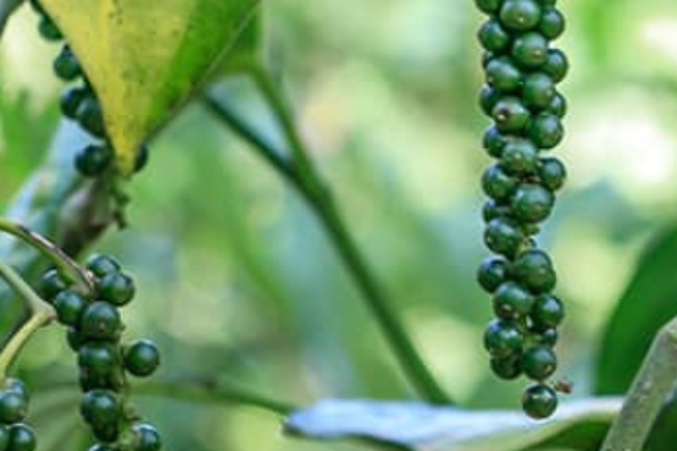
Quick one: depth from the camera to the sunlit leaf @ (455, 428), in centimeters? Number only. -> 65.5
